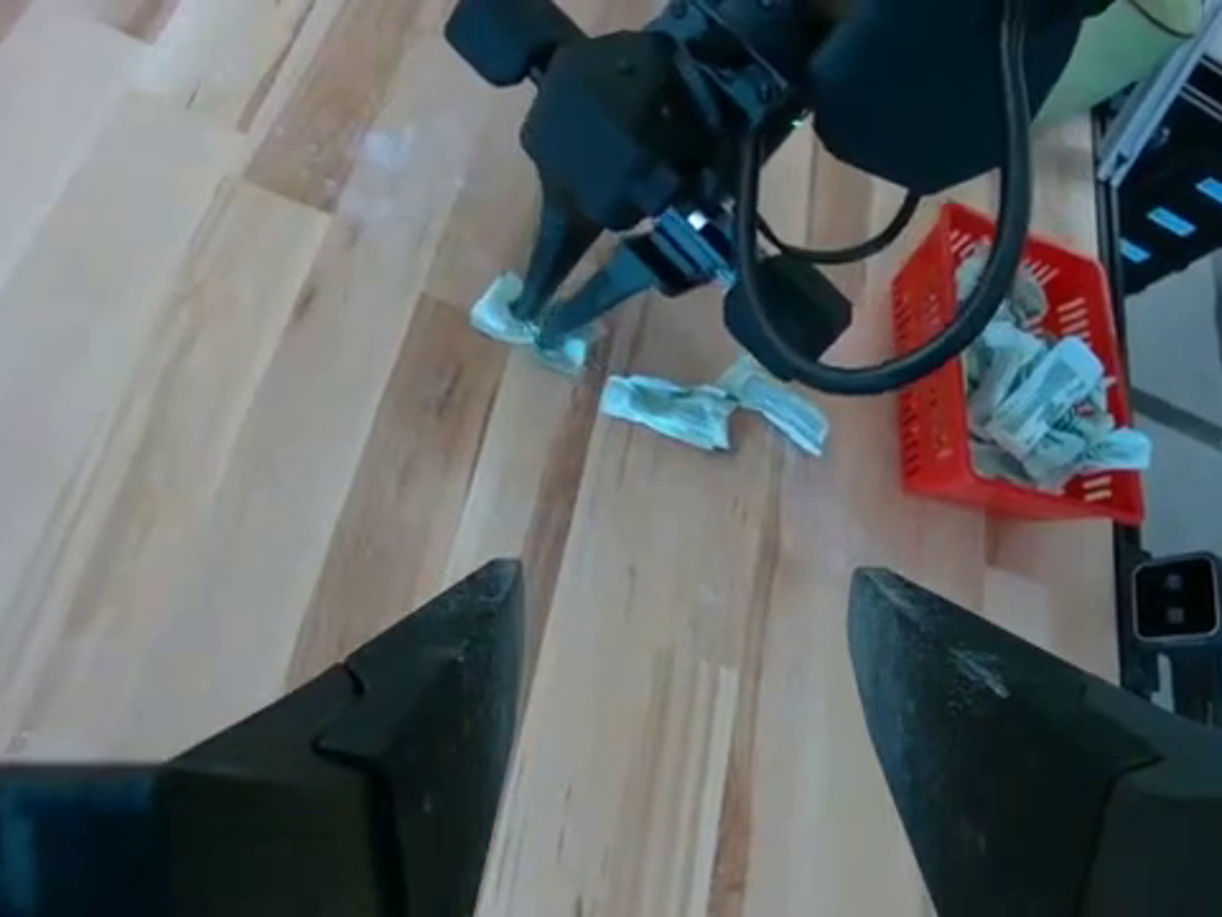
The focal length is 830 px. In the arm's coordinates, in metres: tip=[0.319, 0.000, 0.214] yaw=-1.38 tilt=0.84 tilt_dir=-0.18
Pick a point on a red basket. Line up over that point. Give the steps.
Red basket: at (938, 472)
Where the gripper would land: (429, 753)
Error right in the image: about 0.219 m
Error up in the image: about 0.128 m
Image right, in the arm's axes = (cos(yaw), sin(yaw)) = (cos(-1.38), sin(-1.38)) = (0.190, -0.982)
Image up, in the arm's axes = (-sin(yaw), cos(yaw)) = (0.982, 0.190)
Move = error right * image right + error up * image up = 0.219 * (0.190, -0.982) + 0.128 * (0.982, 0.190) = (0.167, -0.191) m
Goal = tip + move = (0.319, 0.000) + (0.167, -0.191) = (0.486, -0.191) m
Length of the move = sqrt(0.167^2 + (-0.191)^2) = 0.254 m
Lined up before the move (within 0.02 m)? 0.254 >= 0.02, so no
